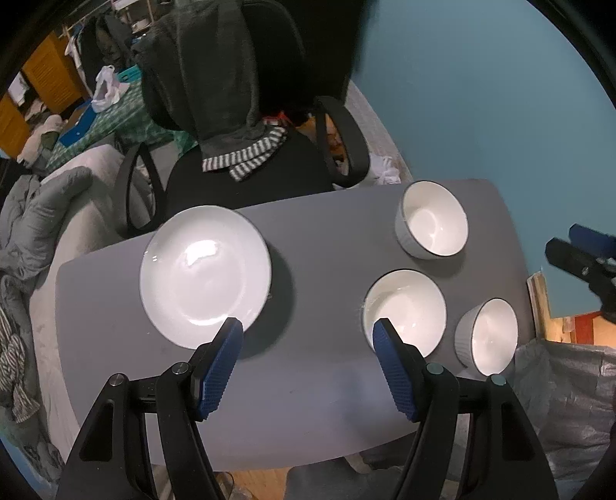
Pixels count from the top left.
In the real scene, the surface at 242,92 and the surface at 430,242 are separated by 579 millimetres, point to point.
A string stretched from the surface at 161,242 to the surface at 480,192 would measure 552 millimetres.
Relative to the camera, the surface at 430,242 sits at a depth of 324 millimetres.
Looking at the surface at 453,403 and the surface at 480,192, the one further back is the surface at 480,192.
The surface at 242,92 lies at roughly 501 millimetres from the camera.
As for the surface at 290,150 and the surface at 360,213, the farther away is the surface at 290,150.
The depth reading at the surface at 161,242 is 269 millimetres.
